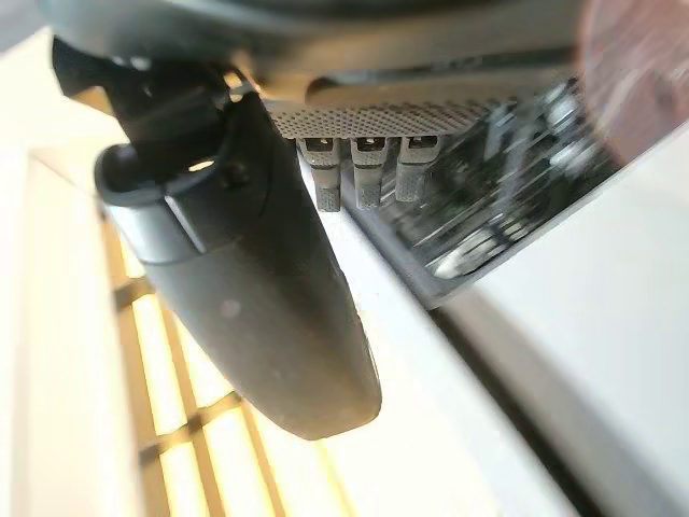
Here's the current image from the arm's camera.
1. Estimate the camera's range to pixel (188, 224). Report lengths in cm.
Roughly 5.2 centimetres
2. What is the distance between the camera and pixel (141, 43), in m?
Roughly 0.044 metres
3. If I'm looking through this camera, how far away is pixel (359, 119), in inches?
Roughly 3.1 inches
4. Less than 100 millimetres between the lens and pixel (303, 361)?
Yep
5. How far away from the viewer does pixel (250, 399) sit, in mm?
Roughly 83 millimetres
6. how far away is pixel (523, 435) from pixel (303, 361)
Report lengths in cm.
Roughly 25.0 centimetres
